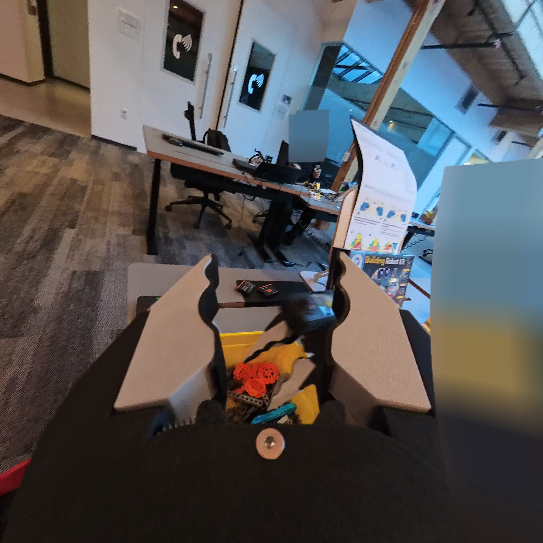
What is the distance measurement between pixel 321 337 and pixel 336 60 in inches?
193.32

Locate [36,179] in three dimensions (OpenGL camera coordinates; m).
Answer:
(-2.041, 0.795, -2.187)

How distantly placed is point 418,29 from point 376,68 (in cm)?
146.0

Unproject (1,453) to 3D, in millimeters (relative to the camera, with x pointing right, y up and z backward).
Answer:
(-840, -573, -767)

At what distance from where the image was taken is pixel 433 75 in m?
4.48

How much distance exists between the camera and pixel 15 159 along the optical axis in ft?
7.74

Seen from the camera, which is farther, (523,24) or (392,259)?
(523,24)

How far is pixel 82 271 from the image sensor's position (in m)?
1.50

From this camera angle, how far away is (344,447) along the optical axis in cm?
4.8

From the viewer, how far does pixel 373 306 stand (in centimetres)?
9.0

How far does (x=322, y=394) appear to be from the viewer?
0.35 metres

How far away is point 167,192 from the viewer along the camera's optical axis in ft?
9.67

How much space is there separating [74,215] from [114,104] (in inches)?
100.92

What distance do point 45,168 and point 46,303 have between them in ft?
6.38

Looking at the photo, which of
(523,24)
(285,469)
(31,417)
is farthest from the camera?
(523,24)

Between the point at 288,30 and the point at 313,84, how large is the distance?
2.701 feet

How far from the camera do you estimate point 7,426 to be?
0.82 metres

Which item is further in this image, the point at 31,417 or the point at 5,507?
the point at 31,417

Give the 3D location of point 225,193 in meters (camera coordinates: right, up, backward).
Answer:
(-0.685, 1.176, -3.731)

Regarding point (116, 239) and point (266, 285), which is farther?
point (116, 239)

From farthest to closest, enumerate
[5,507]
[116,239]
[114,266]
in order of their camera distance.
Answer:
[116,239] > [114,266] > [5,507]

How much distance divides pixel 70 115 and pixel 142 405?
600.8 cm

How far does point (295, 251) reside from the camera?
9.277 feet
